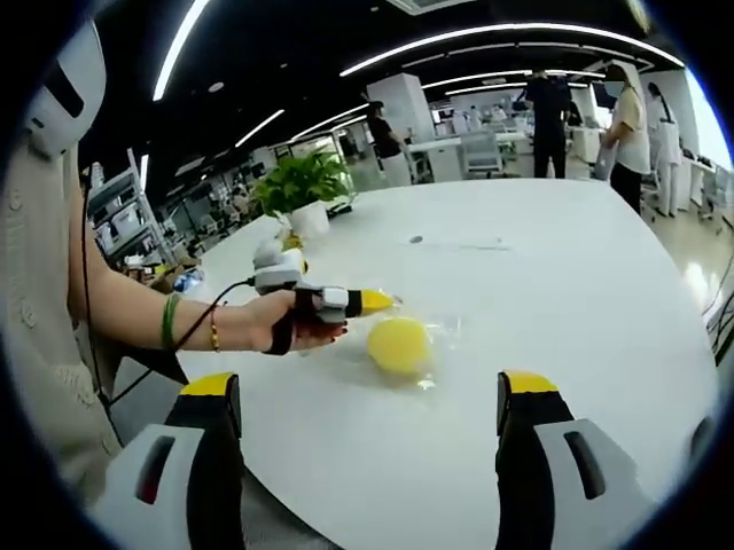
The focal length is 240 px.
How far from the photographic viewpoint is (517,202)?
2.119ft

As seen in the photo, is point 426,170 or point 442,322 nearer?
point 442,322

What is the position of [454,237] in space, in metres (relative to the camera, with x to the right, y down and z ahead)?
(0.213, -0.082, 0.573)

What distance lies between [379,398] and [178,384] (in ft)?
1.435

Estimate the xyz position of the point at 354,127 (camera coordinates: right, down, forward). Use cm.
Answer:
(-33.3, -337.7, 499.5)

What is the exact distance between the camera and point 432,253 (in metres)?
0.540

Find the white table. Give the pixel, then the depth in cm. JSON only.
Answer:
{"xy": [574, 287], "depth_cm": 30.2}

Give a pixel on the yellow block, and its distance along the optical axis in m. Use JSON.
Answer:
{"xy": [399, 344], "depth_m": 0.299}

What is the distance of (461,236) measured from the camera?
0.569m

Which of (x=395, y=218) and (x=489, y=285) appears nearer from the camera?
(x=489, y=285)

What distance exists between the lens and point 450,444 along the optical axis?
0.647ft

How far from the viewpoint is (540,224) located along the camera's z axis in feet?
1.635

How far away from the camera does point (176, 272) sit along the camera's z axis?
104.7cm

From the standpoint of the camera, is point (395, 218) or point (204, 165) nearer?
point (395, 218)

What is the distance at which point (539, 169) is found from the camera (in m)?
2.087

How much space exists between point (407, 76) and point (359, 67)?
1747 mm

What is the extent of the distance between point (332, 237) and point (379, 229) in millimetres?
178

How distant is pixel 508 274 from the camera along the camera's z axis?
394 millimetres

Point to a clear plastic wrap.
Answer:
[442, 332]

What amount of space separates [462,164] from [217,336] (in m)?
3.336
